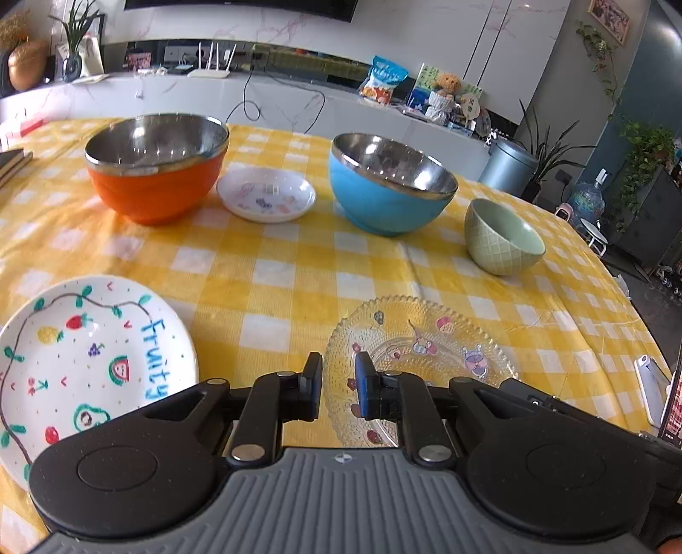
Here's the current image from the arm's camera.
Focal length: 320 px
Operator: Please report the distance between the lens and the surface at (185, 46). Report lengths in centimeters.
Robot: 116.4 centimeters
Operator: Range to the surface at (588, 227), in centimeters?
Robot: 160.1 centimeters
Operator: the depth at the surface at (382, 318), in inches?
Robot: 7.9 inches
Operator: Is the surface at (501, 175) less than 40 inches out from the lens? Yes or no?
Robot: no
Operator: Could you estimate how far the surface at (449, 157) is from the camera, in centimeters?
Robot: 149.7 centimeters
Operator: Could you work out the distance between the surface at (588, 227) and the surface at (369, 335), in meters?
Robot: 2.170 meters
